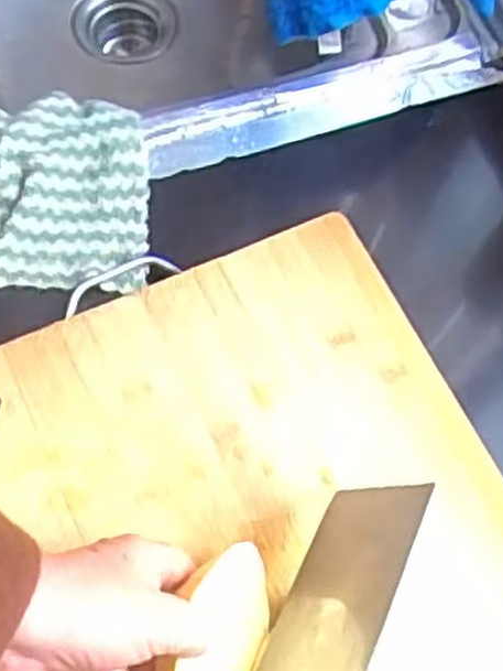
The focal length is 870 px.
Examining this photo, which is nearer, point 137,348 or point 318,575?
point 318,575

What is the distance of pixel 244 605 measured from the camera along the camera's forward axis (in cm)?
44.6

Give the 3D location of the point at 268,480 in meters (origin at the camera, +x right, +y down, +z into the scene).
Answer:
(0.009, 0.087, 0.519)

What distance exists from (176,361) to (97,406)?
0.06m

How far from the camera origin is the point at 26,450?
505 mm

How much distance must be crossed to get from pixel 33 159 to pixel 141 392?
187 mm

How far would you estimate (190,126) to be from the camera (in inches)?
24.70

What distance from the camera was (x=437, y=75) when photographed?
2.232 ft

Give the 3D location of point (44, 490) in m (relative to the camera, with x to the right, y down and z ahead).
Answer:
(-0.121, 0.091, 0.495)

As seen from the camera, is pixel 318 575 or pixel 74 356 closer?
pixel 318 575

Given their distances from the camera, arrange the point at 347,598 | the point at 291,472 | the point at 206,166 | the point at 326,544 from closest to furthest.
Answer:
the point at 347,598 → the point at 326,544 → the point at 291,472 → the point at 206,166

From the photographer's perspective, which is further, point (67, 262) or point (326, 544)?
point (67, 262)

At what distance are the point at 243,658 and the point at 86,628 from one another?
4.14 inches

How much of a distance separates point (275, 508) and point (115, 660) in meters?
0.17

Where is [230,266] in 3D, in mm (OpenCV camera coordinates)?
(-15, -45, 573)

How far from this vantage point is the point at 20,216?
0.58 metres

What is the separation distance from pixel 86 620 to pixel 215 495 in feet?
0.50

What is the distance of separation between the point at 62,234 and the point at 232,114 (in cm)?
15.4

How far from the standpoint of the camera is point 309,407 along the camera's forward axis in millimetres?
542

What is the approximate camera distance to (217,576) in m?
0.44

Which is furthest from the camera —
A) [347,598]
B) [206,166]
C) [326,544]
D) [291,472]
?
[206,166]

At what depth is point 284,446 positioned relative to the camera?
0.53m

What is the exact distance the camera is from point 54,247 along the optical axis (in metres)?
0.58
